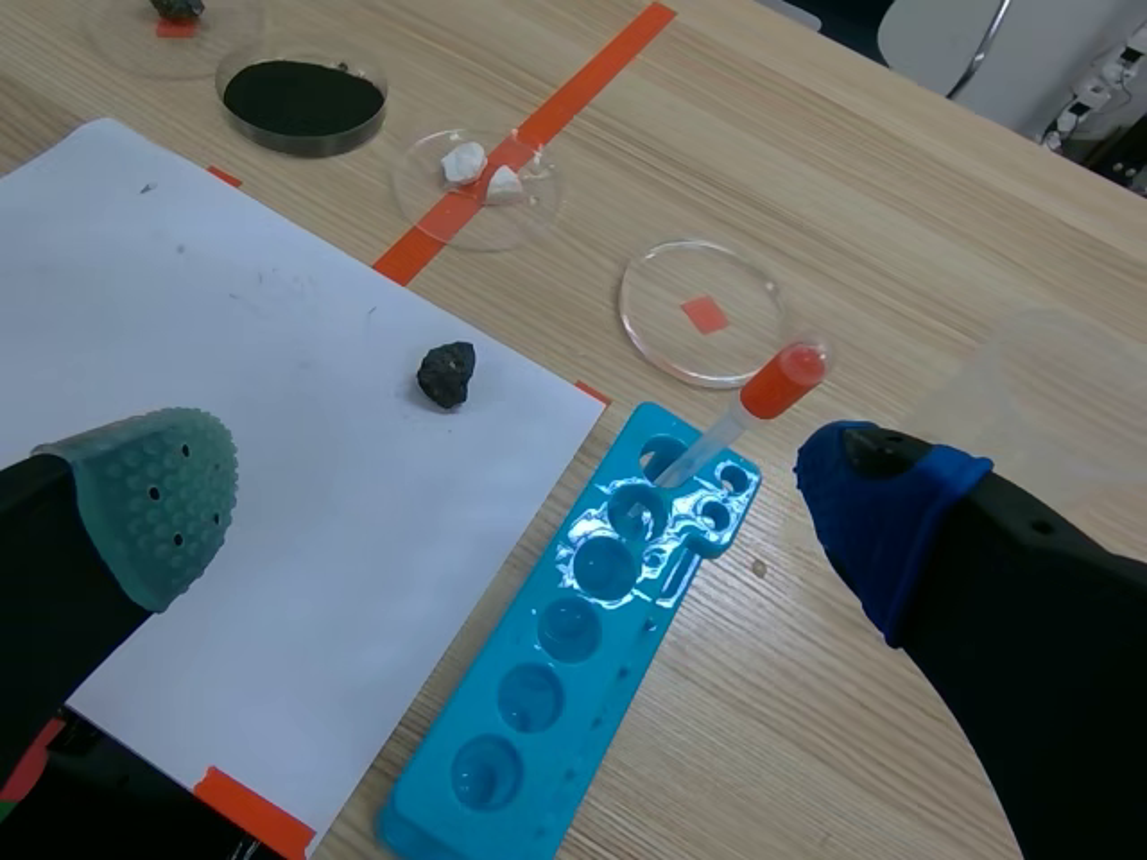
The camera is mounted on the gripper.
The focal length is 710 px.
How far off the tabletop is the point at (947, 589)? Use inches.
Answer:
7.6 inches.
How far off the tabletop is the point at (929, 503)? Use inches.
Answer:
7.8 inches.
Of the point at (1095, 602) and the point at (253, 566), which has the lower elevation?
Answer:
The point at (253, 566).
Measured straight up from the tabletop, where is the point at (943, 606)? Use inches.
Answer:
7.6 inches.
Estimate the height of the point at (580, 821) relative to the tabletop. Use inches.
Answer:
0.0 inches.
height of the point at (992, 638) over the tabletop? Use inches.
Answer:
7.8 inches.
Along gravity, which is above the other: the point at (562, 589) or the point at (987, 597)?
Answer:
The point at (987, 597).
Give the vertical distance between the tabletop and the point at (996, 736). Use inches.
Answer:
7.6 inches.
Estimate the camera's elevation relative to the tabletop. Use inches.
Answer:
10.6 inches.
